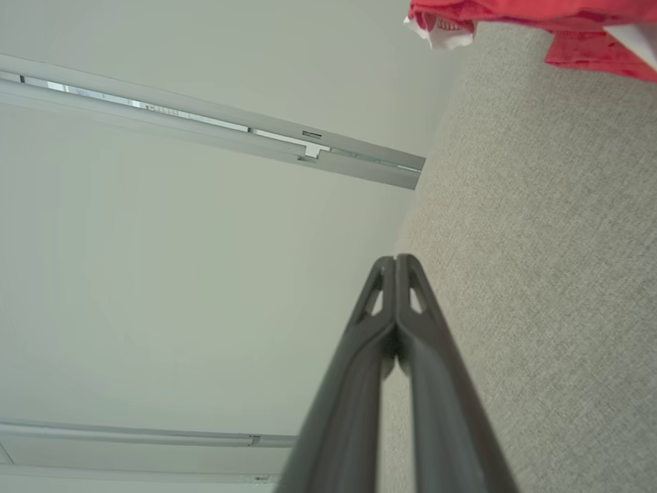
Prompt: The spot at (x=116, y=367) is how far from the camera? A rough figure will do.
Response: It's roughly 105 centimetres from the lens.

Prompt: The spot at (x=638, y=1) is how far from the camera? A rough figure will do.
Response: It's roughly 8 centimetres from the lens.

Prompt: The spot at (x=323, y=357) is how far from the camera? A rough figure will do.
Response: It's roughly 105 centimetres from the lens.

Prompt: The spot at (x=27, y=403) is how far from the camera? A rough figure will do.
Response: It's roughly 113 centimetres from the lens.

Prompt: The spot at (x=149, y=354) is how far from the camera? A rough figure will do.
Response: It's roughly 102 centimetres from the lens.

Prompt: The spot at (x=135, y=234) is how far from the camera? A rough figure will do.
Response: It's roughly 82 centimetres from the lens.

